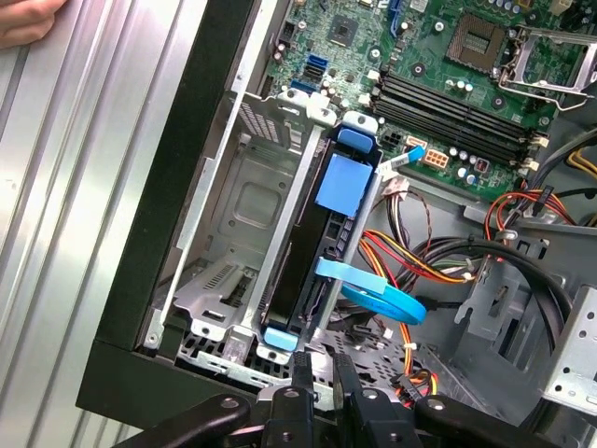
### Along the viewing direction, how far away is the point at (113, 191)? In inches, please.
13.3 in.

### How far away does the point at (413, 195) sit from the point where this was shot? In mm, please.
331 mm.

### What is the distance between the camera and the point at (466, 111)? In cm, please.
30.9 cm.

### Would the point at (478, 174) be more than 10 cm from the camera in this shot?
Yes.

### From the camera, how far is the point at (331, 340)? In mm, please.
281 mm.

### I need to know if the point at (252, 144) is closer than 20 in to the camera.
Yes.

